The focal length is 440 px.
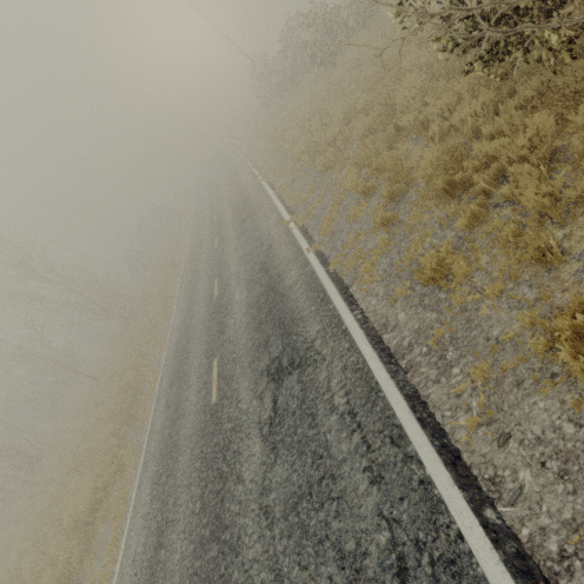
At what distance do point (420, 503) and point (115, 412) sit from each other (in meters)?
16.1

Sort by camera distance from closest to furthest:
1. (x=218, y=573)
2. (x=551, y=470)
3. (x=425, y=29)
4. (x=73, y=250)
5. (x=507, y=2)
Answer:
(x=507, y=2)
(x=551, y=470)
(x=218, y=573)
(x=425, y=29)
(x=73, y=250)

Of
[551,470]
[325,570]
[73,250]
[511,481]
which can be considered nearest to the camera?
[551,470]

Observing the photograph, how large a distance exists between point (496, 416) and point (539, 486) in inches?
30.3

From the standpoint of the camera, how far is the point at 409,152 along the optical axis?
8.98m

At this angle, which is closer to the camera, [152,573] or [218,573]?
[218,573]

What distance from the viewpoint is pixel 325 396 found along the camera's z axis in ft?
21.0

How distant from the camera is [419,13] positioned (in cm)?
313

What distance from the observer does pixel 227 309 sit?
13141 mm

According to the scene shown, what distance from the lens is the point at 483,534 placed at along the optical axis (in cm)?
347

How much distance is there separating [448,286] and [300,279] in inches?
182

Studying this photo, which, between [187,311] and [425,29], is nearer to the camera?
[425,29]

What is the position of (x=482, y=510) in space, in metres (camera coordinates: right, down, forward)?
(1.61, 1.83, 3.62)

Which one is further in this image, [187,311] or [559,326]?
[187,311]

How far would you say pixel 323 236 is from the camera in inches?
410

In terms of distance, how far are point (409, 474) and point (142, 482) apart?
28.8 feet

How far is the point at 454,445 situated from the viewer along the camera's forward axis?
4.26 meters

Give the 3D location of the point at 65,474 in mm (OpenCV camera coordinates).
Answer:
(-9143, 7436, 19491)

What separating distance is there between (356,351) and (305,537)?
8.05ft

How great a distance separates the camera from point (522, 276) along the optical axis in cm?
469

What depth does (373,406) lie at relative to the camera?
5.43 meters

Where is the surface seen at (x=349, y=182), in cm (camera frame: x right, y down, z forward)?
(134, -247, 981)

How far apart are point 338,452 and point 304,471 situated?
0.65 metres
